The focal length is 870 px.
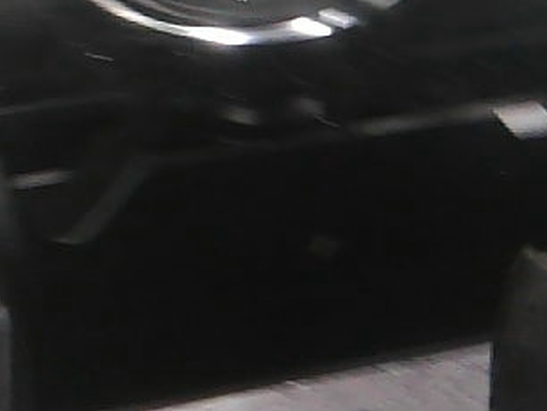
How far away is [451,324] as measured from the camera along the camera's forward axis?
0.292 m

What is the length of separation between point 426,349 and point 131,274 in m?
0.102

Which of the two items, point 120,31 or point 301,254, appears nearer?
point 301,254

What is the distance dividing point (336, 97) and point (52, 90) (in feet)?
0.377

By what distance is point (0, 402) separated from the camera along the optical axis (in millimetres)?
107

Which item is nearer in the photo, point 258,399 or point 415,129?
point 258,399

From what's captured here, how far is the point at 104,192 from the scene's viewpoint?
32.3 centimetres

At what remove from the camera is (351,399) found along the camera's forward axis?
0.920ft

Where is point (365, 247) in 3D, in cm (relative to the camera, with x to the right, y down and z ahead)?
(3.2, 1.5, 30.9)

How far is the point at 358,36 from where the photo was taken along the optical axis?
37.1 centimetres

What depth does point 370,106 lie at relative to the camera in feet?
1.138

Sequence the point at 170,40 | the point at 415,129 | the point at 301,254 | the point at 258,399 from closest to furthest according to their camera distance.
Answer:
the point at 258,399, the point at 301,254, the point at 415,129, the point at 170,40

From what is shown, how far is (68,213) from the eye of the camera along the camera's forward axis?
317 mm

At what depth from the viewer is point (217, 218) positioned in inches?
12.44

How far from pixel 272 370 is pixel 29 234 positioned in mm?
100

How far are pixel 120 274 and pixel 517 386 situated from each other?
0.211m

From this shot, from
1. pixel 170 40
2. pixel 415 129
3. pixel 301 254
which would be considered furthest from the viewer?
pixel 170 40

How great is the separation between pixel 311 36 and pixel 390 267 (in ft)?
0.384

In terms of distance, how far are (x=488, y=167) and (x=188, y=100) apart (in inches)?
4.72

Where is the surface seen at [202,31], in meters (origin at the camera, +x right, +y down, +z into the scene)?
(-0.030, -0.074, 0.366)

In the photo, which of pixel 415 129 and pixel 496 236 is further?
pixel 415 129

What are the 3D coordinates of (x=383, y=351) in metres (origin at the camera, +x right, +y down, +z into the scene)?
(0.035, 0.047, 0.286)

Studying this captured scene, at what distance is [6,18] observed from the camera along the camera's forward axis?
37.8 centimetres
